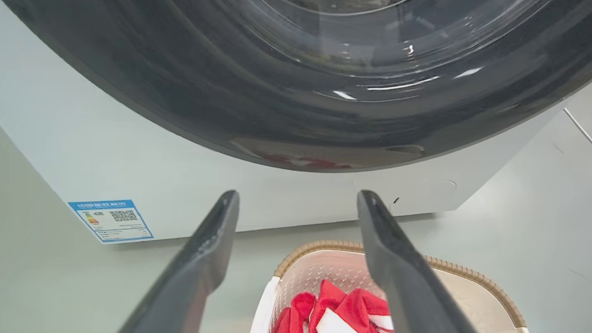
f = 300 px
Prompt: I'd like the distance from the camera to the basket near [480, 290].
(1) 65.7 cm
(2) 31.8 cm
Response: (2)

Prompt: The basket near [480, 290] is how far from pixel [99, 319]?
(1) 71.6 cm
(2) 110.6 cm
(3) 46.4 cm
(4) 170.7 cm
Response: (3)

Prompt: In terms of depth, which comes first from the camera: pixel [81, 293] or pixel [400, 86]?
(1) pixel [400, 86]
(2) pixel [81, 293]
Response: (1)

Prompt: Which is at a greater distance from the camera, pixel [344, 257] or pixel [167, 57]?
(1) pixel [344, 257]
(2) pixel [167, 57]
Response: (1)

Prompt: From where this photo was taken, how far away is pixel [34, 323]?
(1) 68.7 cm
(2) 34.5 cm
(3) 136.8 cm
Response: (2)

Prompt: How far is pixel [99, 319] from where the picture was taken?
(1) 36.4 cm
(2) 24.1 cm
(3) 54.9 cm
Response: (1)

